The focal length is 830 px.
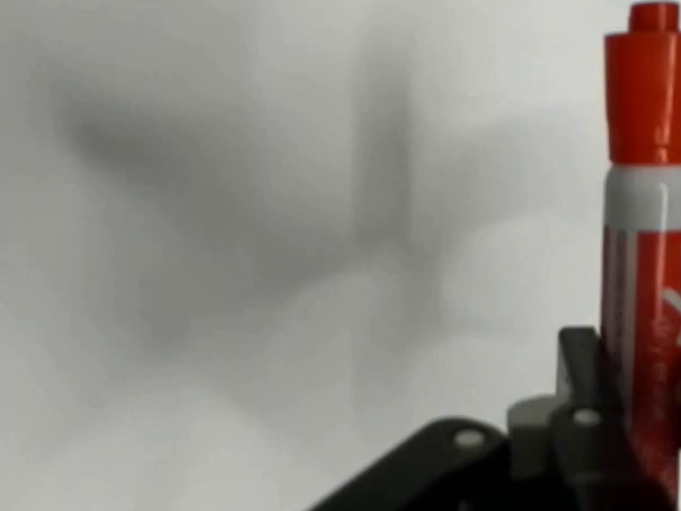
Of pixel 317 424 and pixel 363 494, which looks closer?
pixel 363 494

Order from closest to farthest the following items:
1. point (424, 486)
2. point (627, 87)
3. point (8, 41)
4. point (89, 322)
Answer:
point (424, 486)
point (627, 87)
point (8, 41)
point (89, 322)

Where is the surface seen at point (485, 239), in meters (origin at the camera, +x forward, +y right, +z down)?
(0.268, 0.047, -0.005)

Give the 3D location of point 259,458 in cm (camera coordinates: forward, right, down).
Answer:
(28.1, -2.6, 6.8)

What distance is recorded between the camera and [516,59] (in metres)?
0.255

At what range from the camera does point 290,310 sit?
0.269 meters

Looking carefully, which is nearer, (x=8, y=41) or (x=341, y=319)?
(x=8, y=41)

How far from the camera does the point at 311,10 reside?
24.8 centimetres

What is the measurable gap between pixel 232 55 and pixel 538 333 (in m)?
0.132

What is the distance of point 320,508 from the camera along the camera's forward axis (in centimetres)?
10.6

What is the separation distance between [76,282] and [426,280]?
4.14 inches

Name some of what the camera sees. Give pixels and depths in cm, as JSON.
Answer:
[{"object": "marker", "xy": [649, 196], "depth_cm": 14.0}]

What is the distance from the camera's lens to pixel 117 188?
25.6 cm

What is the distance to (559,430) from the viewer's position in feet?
0.395

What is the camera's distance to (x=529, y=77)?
25.6 centimetres

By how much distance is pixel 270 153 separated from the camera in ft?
0.842

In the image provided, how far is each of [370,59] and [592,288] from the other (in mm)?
106

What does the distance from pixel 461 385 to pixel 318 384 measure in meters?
0.048
